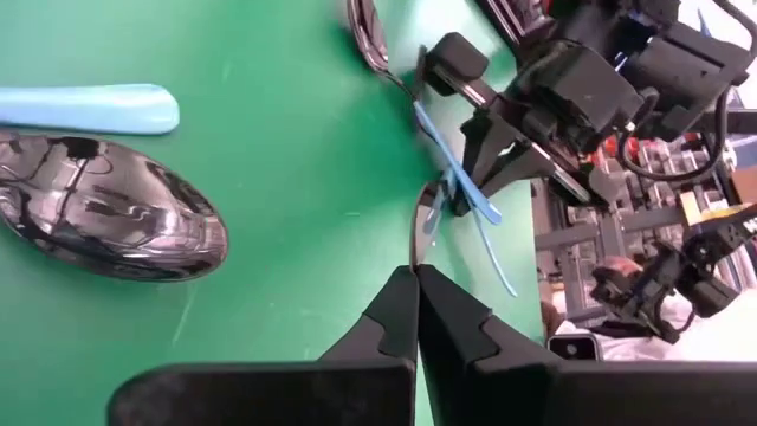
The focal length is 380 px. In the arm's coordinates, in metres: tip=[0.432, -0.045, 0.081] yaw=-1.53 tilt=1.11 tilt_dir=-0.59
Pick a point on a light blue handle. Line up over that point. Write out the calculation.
Light blue handle: at (122, 108)
Going straight down, the gripper lands at: (263, 318)
Error right in the image ≈ -0.070 m
Error up in the image ≈ 0.060 m
Image right, in the arm's axes = (cos(yaw), sin(yaw)) = (cos(-1.53), sin(-1.53)) = (0.041, -0.999)
Image up, in the arm's axes = (-sin(yaw), cos(yaw)) = (0.999, 0.041)
Move = error right × image right + error up × image up = -0.070 × (0.041, -0.999) + 0.060 × (0.999, 0.041) = (0.057, 0.072) m
Target = tip + move = (0.432, -0.045) + (0.057, 0.072) = (0.489, 0.027) m
Distance to move = √(0.057² + 0.072²) = 0.092 m
Lined up before the move (within 0.02 m)? 0.092 ≥ 0.02, so no
